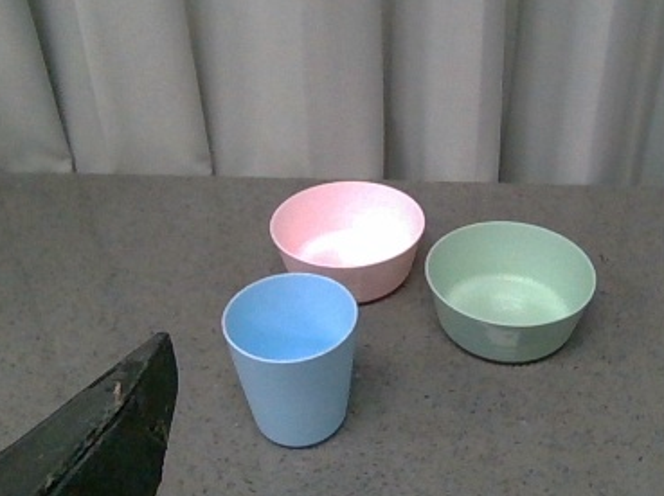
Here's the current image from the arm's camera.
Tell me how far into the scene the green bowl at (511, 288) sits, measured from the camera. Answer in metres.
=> 0.545
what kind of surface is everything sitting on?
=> a speckled grey-brown tabletop
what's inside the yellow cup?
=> the cup is actually light blue, and it looks empty.
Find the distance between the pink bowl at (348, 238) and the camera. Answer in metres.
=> 0.609
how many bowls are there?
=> two bowls
